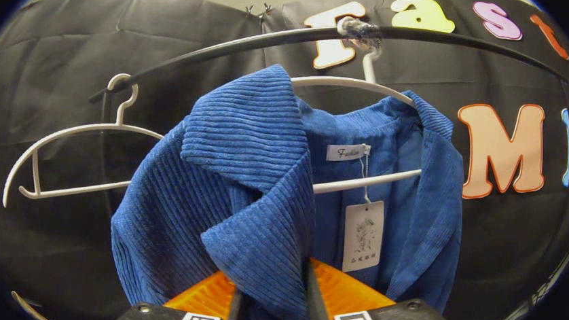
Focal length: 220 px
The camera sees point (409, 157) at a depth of 21.2 centimeters.
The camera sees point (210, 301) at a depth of 7.6 centimeters.
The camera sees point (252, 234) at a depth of 9.5 centimeters.
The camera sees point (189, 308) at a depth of 6.8 centimeters.
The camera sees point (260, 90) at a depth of 12.1 centimeters.
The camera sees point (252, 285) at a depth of 9.0 centimeters.
